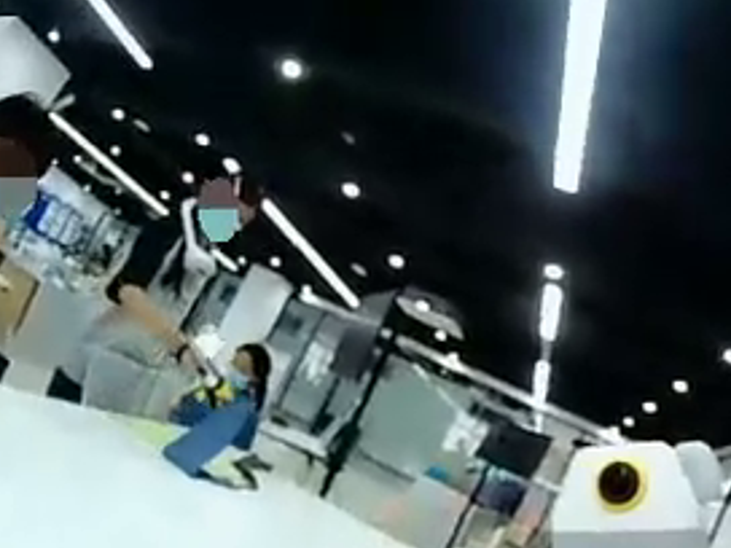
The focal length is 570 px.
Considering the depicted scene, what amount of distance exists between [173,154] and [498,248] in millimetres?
3701

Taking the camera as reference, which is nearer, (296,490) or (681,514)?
(681,514)

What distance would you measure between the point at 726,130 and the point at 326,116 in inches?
103.80

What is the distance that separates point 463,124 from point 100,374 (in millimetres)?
2406

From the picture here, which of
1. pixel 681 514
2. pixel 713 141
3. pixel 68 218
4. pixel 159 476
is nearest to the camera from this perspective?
pixel 681 514

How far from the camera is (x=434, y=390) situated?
558.5cm

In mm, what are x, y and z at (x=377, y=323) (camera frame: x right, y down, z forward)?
(51, 207, 2387)

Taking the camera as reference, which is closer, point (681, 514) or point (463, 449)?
point (681, 514)

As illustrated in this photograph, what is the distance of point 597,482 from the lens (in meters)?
0.252

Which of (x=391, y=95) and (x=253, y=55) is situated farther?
(x=253, y=55)

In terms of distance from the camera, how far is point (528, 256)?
4.068 metres

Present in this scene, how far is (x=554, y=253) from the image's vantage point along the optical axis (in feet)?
12.572

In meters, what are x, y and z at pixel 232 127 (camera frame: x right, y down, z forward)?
(-1.205, -1.282, 4.803)

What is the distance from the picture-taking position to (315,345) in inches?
218.08

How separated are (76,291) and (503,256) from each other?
11.925 feet

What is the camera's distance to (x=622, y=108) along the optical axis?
240.5 centimetres

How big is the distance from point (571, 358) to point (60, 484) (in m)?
4.851

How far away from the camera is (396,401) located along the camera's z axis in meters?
5.627

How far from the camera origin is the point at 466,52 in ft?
8.850

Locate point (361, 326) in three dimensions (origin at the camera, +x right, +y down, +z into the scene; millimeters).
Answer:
(-18, 226, 2493)

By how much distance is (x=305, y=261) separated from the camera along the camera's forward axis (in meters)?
5.986

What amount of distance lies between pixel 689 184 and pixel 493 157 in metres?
1.193

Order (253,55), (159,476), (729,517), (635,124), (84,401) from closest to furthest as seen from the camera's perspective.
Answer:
(159,476)
(84,401)
(635,124)
(253,55)
(729,517)
